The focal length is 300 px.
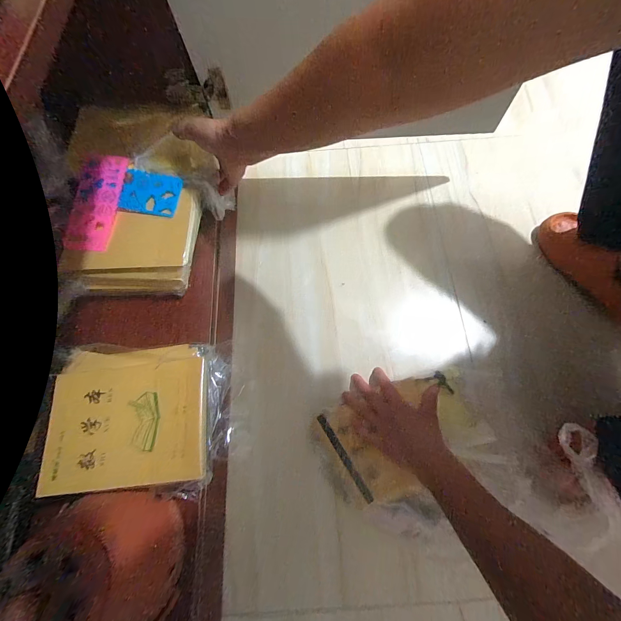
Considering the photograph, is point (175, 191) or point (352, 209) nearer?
point (175, 191)

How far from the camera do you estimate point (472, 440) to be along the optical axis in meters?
0.414

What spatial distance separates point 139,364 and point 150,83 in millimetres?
431

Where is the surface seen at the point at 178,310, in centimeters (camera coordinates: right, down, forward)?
(-19.6, 0.0, 43.9)

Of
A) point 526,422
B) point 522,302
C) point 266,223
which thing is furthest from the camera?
point 266,223

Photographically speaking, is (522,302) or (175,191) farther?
(522,302)

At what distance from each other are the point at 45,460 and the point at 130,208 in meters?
0.342

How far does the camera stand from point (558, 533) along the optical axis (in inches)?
13.37

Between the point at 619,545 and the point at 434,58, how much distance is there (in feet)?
1.654

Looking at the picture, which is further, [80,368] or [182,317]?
[182,317]

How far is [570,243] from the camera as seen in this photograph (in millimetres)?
534

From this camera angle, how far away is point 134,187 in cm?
45.0

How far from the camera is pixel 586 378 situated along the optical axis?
1.486ft

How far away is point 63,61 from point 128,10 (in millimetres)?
121

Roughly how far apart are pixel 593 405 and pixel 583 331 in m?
0.134

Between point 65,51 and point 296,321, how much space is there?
1.653 feet

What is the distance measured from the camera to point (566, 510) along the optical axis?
0.360m

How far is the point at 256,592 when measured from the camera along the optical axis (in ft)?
1.310

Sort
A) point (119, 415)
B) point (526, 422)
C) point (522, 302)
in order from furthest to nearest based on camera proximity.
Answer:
point (522, 302) > point (526, 422) > point (119, 415)

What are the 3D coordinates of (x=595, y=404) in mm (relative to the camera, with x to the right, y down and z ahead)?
(410, 135, 426)

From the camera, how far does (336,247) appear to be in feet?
1.881

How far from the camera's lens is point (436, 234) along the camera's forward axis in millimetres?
599

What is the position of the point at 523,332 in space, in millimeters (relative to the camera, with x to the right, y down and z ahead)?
(369, 39, 513)
